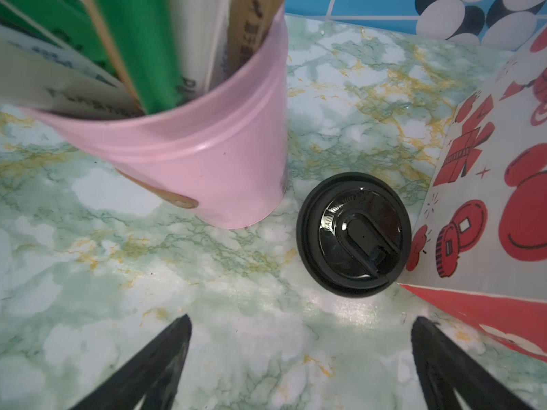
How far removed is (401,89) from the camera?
0.254 meters

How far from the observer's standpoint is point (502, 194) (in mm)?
119

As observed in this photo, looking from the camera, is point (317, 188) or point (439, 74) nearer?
point (317, 188)

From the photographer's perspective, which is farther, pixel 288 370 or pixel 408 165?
pixel 408 165

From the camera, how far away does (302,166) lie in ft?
0.753

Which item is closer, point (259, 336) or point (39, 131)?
point (259, 336)

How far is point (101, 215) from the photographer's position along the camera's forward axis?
222 millimetres

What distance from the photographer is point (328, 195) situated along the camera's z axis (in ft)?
0.565

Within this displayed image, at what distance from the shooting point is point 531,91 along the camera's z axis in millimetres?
132

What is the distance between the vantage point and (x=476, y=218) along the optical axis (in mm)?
132

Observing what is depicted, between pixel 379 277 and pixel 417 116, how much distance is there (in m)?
0.190

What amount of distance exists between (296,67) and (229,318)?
0.844ft

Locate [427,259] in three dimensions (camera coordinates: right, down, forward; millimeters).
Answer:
(118, 39, 166)

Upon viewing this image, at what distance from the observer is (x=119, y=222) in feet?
0.722

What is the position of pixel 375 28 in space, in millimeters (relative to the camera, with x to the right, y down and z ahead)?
(135, -219, 288)

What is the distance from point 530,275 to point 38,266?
12.99 inches

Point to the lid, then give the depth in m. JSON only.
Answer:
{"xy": [352, 233], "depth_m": 0.159}

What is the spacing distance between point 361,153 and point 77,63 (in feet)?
0.724
